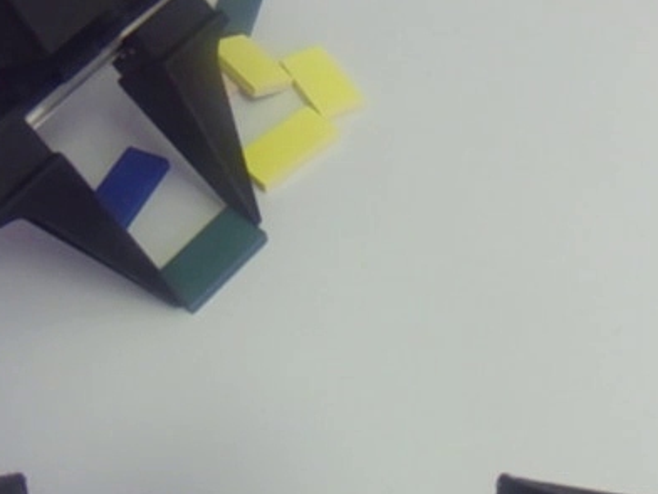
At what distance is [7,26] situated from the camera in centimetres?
18.5

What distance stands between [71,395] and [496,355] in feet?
0.507

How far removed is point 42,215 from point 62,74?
0.152ft

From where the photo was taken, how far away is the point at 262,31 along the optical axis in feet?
1.215

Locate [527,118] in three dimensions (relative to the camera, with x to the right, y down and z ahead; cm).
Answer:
(8.9, -5.7, 33.2)

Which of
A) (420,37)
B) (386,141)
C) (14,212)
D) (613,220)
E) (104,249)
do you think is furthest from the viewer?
(420,37)

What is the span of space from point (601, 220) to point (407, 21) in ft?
0.465

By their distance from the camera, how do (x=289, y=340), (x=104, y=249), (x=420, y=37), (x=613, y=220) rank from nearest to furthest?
(x=104, y=249), (x=289, y=340), (x=613, y=220), (x=420, y=37)

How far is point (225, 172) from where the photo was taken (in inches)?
11.13

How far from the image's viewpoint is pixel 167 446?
0.255 metres

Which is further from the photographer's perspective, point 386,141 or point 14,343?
point 386,141

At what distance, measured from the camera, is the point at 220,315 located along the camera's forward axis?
283 millimetres

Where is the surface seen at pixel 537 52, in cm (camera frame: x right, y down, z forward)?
(10.1, -9.4, 35.6)

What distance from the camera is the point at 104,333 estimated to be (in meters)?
0.281

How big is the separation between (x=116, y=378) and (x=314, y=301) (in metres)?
0.078

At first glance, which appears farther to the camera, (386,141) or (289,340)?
(386,141)

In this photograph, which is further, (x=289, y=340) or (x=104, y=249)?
(x=289, y=340)

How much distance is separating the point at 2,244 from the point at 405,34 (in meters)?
0.211

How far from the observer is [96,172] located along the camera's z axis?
1.063 ft

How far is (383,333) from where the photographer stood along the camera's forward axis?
27.6 cm

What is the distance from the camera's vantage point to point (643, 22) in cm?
36.9

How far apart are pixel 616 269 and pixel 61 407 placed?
217mm

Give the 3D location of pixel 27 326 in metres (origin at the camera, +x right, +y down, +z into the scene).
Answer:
(-0.117, 0.030, 0.284)
